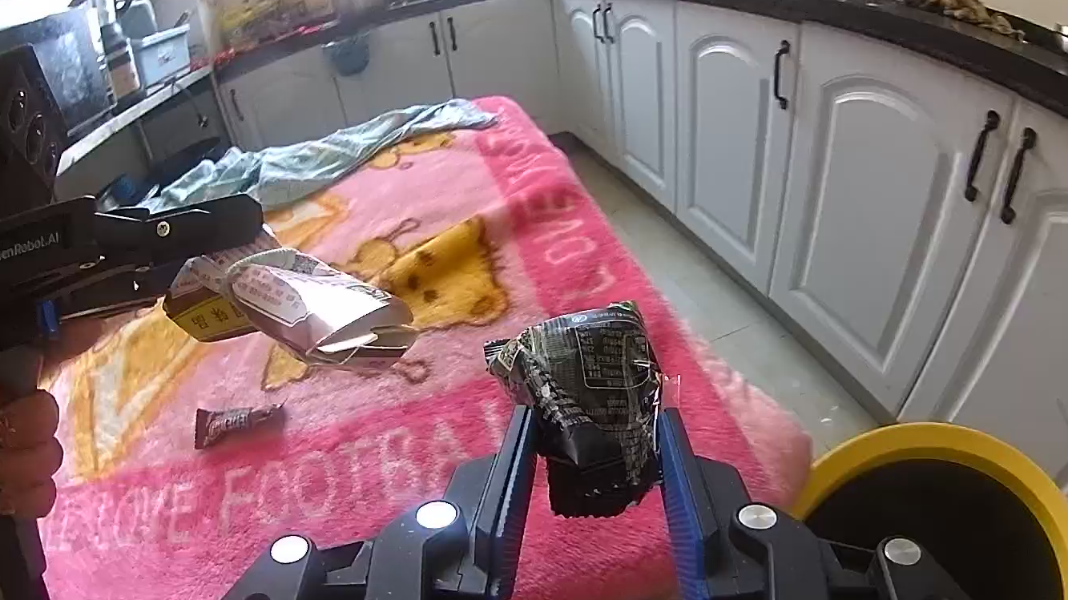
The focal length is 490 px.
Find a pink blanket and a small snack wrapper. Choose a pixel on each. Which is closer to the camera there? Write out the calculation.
Pink blanket: pixel (481, 228), depth ≈ 42.2 cm
Small snack wrapper: pixel (589, 373), depth ≈ 13.2 cm
Comparison: 13.2 < 42.2
Answer: small snack wrapper
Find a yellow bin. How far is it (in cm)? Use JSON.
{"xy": [981, 507], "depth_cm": 26.7}
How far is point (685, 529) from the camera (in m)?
0.082
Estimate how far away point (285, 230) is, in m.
0.488
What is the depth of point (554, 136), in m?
1.907
